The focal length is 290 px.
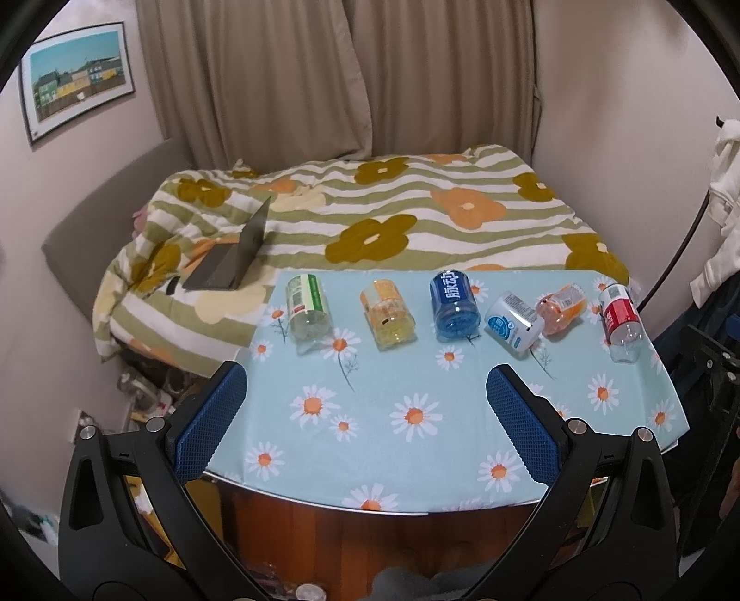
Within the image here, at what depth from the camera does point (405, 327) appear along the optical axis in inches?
15.54

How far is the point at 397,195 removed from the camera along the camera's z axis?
1.050 m

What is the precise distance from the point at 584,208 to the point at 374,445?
129.4 centimetres

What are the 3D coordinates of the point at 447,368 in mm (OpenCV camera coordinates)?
(109, 118, 370)

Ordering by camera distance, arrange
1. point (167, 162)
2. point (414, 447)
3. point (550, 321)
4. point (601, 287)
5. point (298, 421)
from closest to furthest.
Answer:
point (414, 447), point (298, 421), point (550, 321), point (601, 287), point (167, 162)

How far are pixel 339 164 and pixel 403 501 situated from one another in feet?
4.747

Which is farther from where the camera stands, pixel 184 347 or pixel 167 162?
pixel 167 162

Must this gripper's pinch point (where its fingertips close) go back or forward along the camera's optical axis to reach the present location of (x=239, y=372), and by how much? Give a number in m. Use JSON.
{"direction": "back", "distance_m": 0.029}

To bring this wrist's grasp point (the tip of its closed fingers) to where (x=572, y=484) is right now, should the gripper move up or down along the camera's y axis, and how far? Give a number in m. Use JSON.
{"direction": "down", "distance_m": 0.017}

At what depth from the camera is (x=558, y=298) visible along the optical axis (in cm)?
35.7

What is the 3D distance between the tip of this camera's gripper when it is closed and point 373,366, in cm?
26.9

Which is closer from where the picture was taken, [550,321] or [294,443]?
[294,443]

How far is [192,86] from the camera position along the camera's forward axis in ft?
3.587

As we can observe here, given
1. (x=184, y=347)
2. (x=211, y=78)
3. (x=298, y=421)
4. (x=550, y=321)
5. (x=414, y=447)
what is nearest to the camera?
(x=414, y=447)

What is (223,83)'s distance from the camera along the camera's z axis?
116.7 cm

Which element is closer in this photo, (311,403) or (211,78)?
(311,403)

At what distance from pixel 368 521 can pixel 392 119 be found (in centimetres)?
188.5

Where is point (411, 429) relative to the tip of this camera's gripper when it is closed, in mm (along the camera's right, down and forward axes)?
(54, 146, 184)

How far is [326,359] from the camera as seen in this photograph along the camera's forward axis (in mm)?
401

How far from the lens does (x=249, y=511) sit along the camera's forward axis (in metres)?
0.761

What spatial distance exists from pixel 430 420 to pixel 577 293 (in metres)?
0.301

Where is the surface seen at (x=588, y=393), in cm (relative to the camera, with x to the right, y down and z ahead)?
(31.7, 15.9, 29.6)

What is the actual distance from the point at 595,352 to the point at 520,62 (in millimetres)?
1571

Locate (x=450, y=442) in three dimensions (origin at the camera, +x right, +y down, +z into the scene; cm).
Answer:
(9.9, 19.3, 29.4)

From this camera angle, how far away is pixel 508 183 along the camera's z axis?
110.9cm

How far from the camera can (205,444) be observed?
0.237ft

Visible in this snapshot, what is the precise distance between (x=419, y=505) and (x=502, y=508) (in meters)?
0.101
